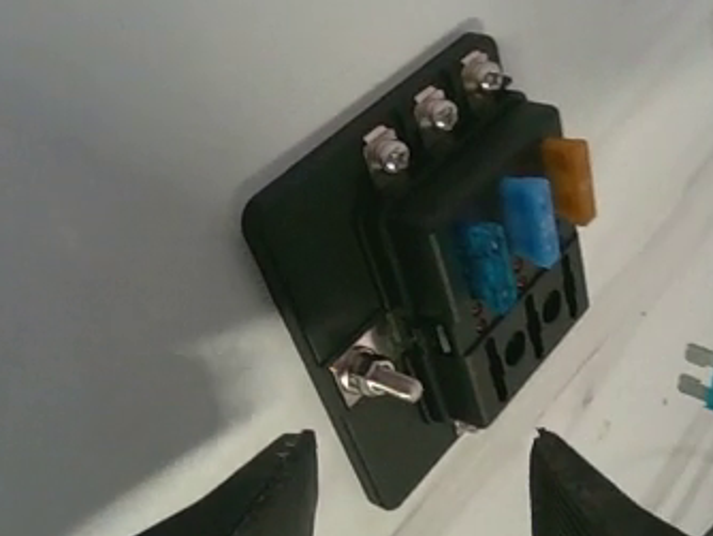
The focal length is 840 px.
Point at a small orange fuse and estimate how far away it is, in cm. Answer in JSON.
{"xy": [566, 165], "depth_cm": 17.1}
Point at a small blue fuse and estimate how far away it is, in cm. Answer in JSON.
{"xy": [530, 210], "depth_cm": 16.3}
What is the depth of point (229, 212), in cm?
14.2
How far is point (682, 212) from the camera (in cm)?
28.7
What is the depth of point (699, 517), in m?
0.404
